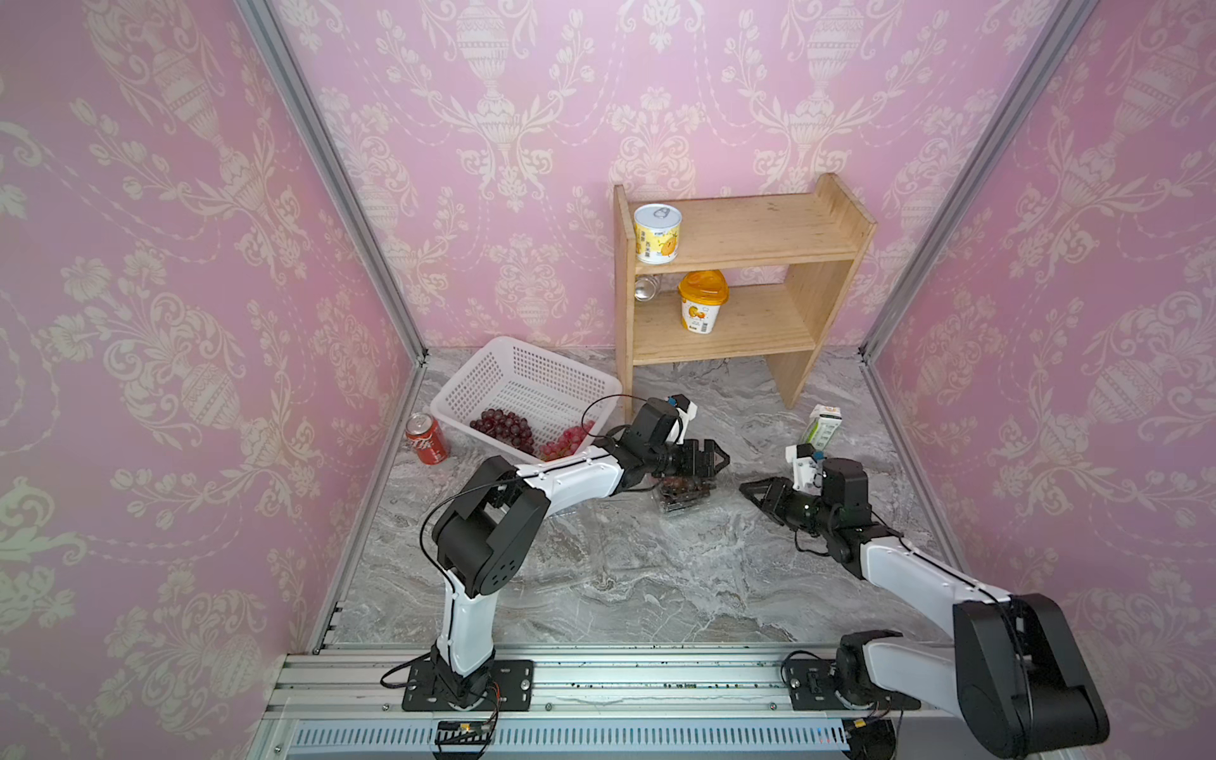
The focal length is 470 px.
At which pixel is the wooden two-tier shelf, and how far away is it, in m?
(759, 278), 1.095 m
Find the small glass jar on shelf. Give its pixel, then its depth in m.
(646, 285), 0.964 m
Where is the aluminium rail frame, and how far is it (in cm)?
(728, 698), 74.4 cm
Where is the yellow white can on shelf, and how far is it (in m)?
(657, 237), 0.722 m
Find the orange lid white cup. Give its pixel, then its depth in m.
(702, 293), 0.895 m
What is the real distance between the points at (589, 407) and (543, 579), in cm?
33.1
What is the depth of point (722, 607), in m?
0.831
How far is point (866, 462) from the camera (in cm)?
102.4
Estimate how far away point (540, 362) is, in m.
1.099
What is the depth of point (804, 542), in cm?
91.0
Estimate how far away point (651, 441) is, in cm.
74.4
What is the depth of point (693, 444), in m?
0.803
